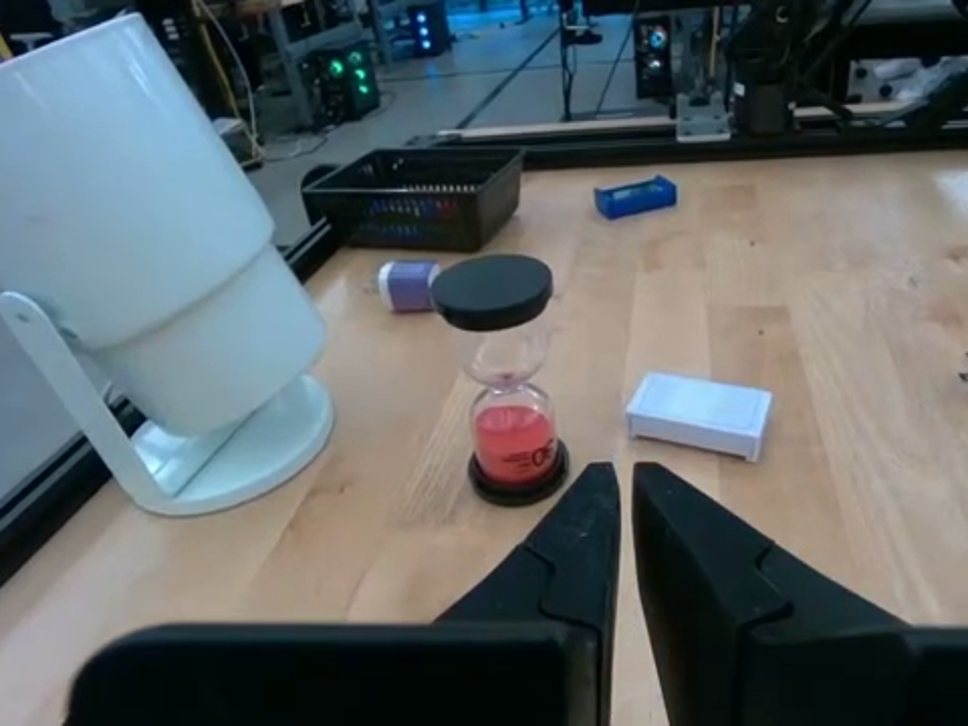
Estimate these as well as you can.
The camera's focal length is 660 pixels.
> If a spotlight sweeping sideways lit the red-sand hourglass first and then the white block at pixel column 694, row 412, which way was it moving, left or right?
Right.
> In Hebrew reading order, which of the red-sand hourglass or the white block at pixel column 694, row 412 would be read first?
The white block.
